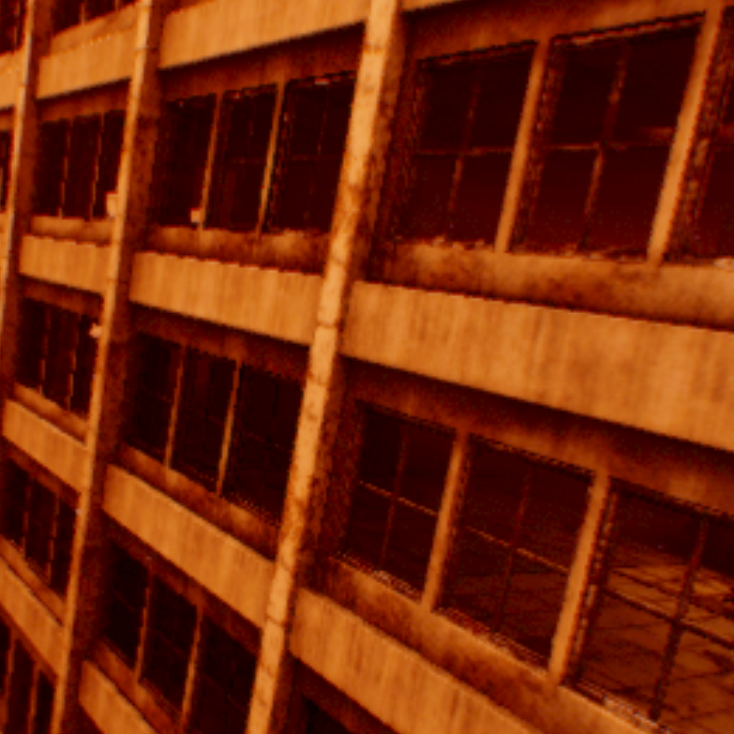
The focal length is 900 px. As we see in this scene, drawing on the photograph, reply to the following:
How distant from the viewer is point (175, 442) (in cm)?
1132

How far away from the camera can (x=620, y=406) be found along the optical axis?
20.2 feet

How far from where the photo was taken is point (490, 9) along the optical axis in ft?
25.3

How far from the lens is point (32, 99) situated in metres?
16.1

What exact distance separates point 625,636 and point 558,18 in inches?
232

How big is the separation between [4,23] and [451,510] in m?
16.0

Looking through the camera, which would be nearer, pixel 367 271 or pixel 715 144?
pixel 715 144

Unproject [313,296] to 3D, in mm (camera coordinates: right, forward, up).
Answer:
(-567, 8996, 638)

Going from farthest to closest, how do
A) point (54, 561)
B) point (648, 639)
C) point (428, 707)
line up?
point (54, 561)
point (648, 639)
point (428, 707)

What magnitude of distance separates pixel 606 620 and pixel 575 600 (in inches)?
147

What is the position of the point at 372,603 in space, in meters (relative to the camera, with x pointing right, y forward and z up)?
(0.03, 8.03, -2.18)

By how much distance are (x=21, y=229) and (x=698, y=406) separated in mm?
13665

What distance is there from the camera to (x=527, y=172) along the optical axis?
7.28 metres

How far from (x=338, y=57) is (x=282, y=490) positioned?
6.33 meters

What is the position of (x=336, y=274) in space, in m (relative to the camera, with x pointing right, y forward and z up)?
(-0.33, 8.62, 0.82)

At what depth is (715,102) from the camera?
20.2 feet

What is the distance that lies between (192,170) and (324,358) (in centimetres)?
531

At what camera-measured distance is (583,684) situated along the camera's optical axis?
635 centimetres

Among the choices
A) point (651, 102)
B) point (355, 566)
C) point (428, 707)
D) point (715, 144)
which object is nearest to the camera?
point (715, 144)

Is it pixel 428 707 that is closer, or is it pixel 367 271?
pixel 428 707

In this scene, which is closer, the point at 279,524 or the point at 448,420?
the point at 448,420

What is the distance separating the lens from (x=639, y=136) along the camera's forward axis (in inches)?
509

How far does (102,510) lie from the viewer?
1256 cm
